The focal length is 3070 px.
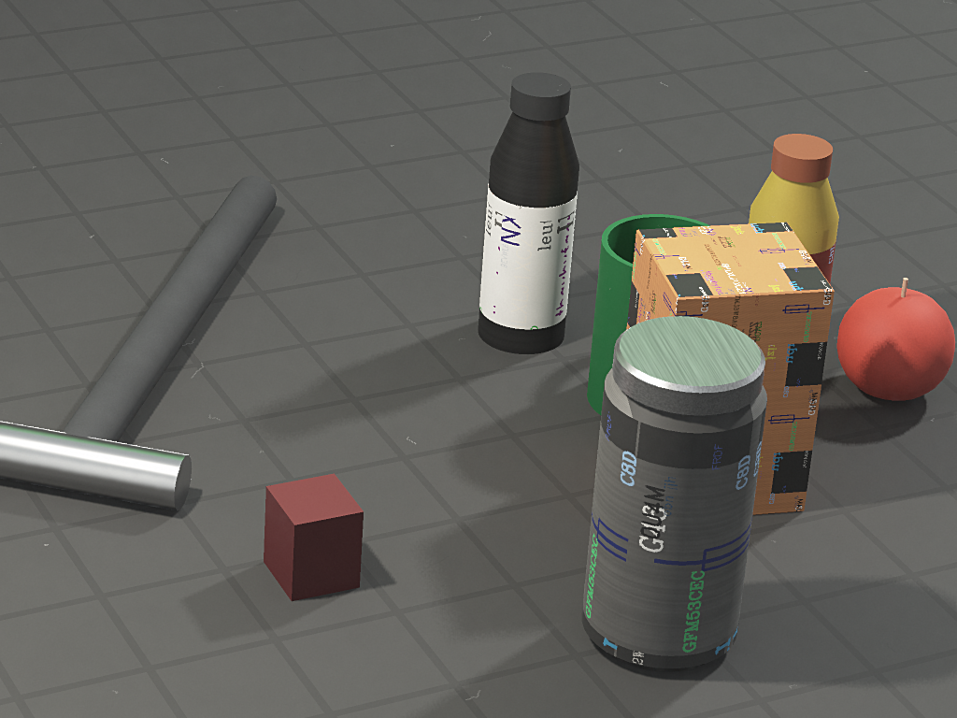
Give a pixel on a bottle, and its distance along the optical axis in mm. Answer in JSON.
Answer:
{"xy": [530, 221], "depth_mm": 1561}

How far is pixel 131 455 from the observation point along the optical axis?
1.439 metres

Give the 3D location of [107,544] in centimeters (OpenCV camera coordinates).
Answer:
(-17.1, 8.6, 141.9)

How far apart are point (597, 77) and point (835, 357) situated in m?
0.360

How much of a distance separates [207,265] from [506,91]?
33.5cm

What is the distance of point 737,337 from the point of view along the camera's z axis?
132.5cm

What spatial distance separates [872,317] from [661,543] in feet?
0.931

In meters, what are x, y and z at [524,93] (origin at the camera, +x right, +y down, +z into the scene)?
(0.023, -0.133, 1.538)

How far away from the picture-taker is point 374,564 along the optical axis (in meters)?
1.419

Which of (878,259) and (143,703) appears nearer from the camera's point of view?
(143,703)

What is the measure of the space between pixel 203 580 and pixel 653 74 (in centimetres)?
63.7

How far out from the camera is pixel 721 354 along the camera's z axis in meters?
1.311

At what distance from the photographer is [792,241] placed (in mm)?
1462

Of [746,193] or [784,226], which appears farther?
[746,193]

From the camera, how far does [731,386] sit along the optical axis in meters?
1.290

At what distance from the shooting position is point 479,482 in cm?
148.7

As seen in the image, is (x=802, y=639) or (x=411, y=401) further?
(x=411, y=401)

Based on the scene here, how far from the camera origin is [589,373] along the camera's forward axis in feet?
5.116
